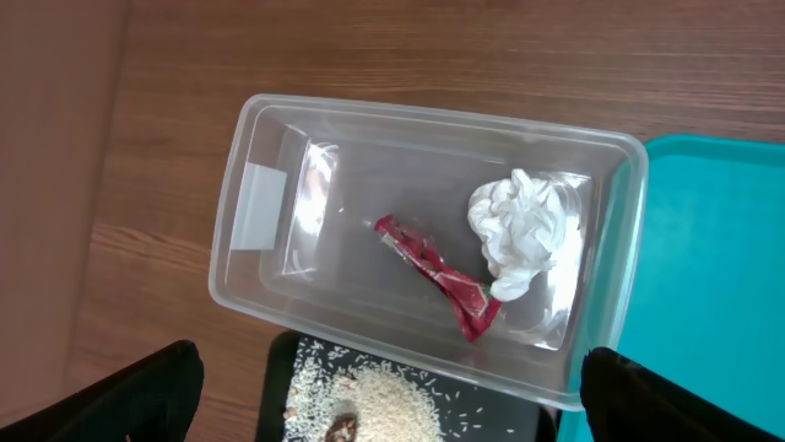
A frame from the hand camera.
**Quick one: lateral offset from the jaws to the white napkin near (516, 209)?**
right by 10.0 centimetres

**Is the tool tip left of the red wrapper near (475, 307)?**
yes

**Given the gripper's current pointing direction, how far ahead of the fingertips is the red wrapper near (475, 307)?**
21.5 centimetres

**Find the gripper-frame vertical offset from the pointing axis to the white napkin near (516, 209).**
down by 6.0 centimetres

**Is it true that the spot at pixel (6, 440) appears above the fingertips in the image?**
no

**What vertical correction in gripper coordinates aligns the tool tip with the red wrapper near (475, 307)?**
down by 15.2 centimetres

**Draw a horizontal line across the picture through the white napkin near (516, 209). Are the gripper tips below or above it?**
below

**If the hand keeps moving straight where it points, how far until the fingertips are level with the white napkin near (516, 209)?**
22.4 centimetres

